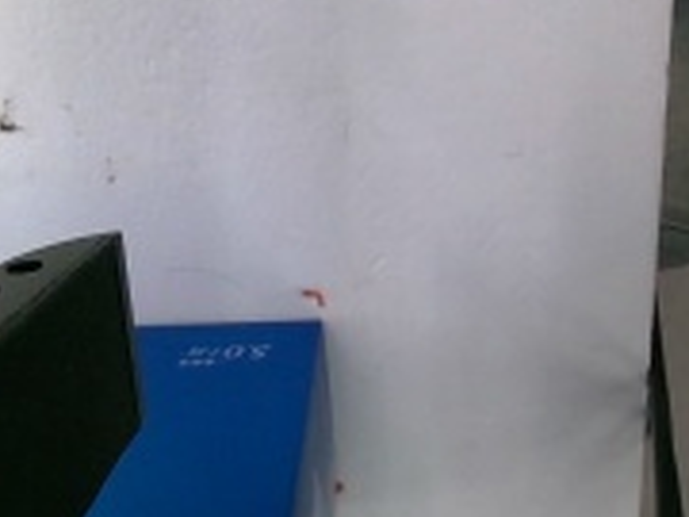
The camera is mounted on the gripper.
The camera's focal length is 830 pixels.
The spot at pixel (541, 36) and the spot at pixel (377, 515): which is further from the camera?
spot at pixel (377, 515)
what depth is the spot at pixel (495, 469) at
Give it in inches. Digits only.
15.0
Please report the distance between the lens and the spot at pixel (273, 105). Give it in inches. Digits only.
12.9
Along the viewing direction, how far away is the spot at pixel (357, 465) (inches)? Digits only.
15.1
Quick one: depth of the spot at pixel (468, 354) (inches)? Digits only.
14.2
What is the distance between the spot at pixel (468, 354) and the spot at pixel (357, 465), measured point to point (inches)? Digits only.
2.9
